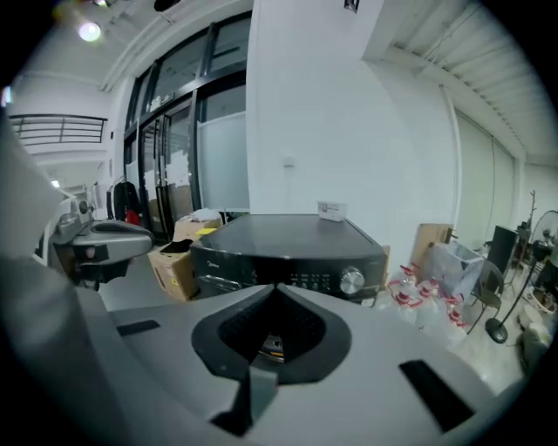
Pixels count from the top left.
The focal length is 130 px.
the point at (x=357, y=168) camera distance = 97.8 cm
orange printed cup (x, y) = not found
control panel position in the image = (x=323, y=280)
the point at (x=309, y=138) depth from viewpoint = 99.5 cm
